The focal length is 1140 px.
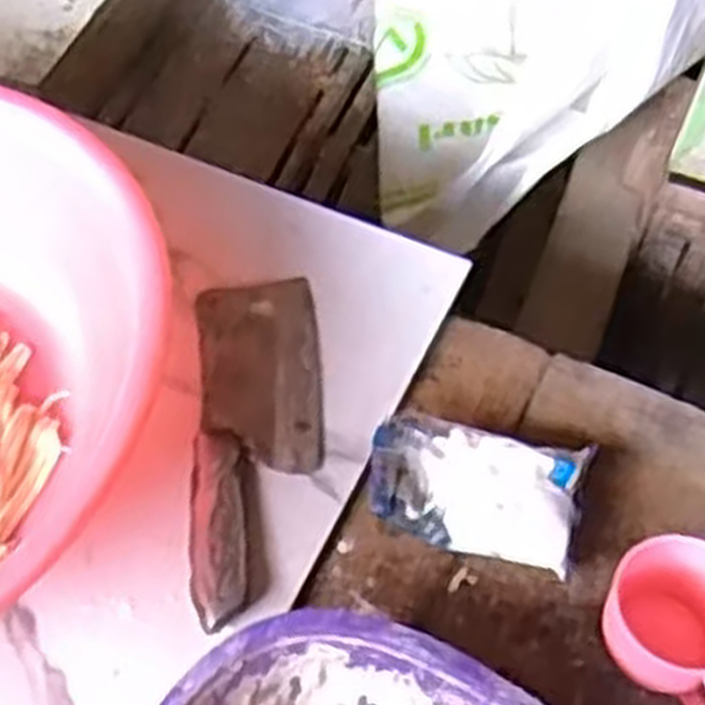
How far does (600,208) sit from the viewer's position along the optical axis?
3.642ft

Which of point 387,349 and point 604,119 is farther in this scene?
point 604,119

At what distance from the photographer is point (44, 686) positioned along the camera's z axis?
2.111 ft

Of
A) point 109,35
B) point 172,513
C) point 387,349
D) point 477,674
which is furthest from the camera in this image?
point 109,35

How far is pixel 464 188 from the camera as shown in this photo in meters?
1.125

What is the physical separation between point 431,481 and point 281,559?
0.341ft

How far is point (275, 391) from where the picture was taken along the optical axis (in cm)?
74.0

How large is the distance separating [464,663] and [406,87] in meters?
0.782

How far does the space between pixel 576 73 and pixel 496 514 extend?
0.570 m

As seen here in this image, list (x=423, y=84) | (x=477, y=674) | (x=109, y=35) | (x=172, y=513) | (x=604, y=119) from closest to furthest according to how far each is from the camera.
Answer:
(x=477, y=674) → (x=172, y=513) → (x=604, y=119) → (x=423, y=84) → (x=109, y=35)

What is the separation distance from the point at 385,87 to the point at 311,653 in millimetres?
762

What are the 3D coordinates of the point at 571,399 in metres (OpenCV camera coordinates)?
(0.146, 0.031, 0.765)

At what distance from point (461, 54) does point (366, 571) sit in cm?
73.3

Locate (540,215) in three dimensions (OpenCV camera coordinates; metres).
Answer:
(0.210, -0.154, 1.282)

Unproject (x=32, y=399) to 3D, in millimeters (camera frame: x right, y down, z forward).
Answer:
(-211, 31, 740)

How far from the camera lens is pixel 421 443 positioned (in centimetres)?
71.7

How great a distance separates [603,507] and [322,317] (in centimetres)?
22.4

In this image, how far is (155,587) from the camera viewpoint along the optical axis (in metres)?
0.674

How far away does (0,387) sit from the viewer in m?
0.731

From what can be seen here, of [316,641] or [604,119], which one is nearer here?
[316,641]

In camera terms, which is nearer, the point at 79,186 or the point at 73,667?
the point at 73,667

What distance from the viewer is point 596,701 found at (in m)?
0.661

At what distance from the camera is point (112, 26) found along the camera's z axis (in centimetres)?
143.5
